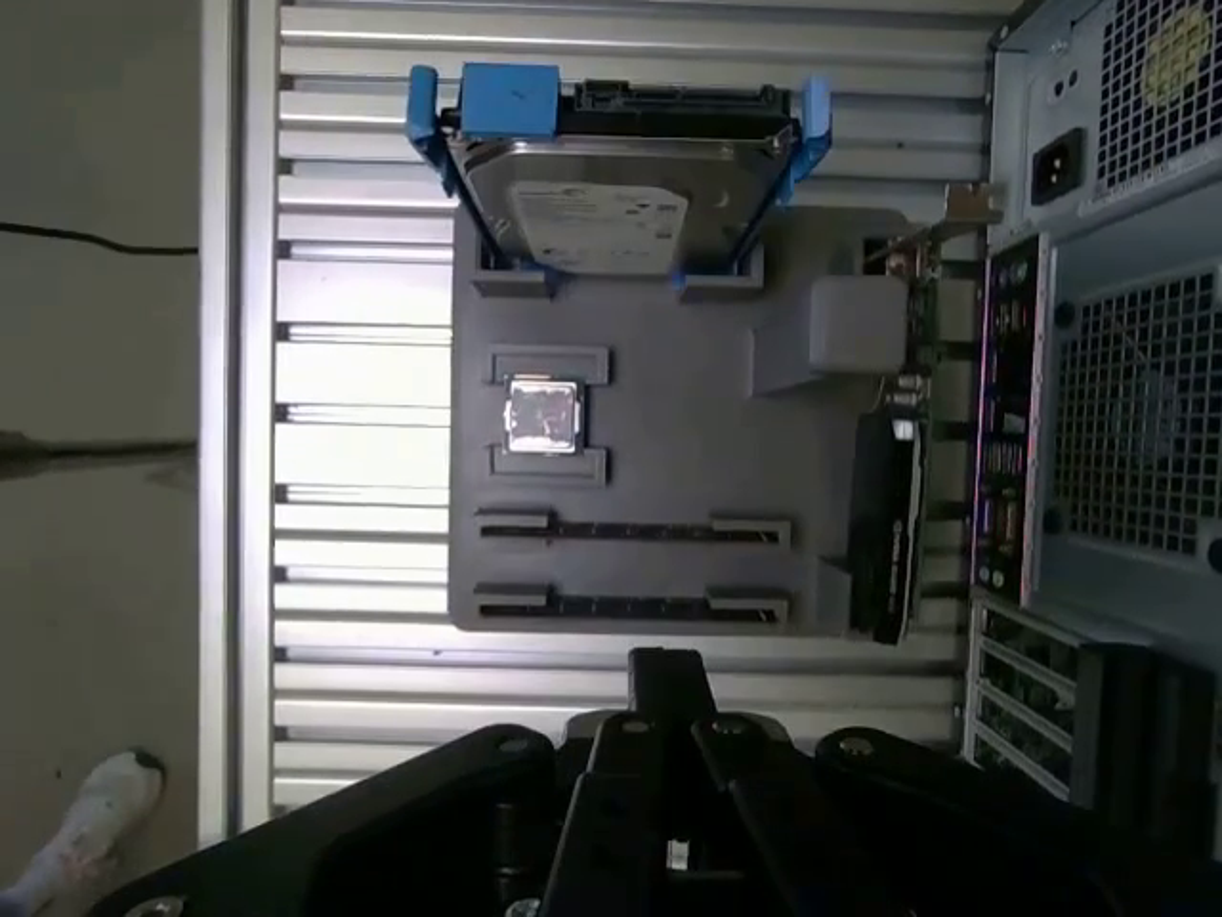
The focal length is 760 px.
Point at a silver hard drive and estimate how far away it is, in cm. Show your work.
Pixel: (621, 191)
Opposite edges: (429, 163), (797, 183)
Apparent span = √((797 − 429)² + (183 − 163)²) = 369 px
True span ≈ 11.3 cm
Distance from the camera = focal length × true span / apparent span = 760 × 11.3 / 369 = 23.3 cm
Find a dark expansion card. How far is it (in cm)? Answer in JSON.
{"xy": [888, 526], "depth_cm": 29.5}
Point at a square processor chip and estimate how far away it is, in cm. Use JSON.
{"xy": [539, 413], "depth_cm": 34.8}
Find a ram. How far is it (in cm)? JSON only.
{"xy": [631, 604], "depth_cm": 36.4}
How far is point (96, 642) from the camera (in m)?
1.163
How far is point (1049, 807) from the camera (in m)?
0.092
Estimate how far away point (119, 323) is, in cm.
114.3
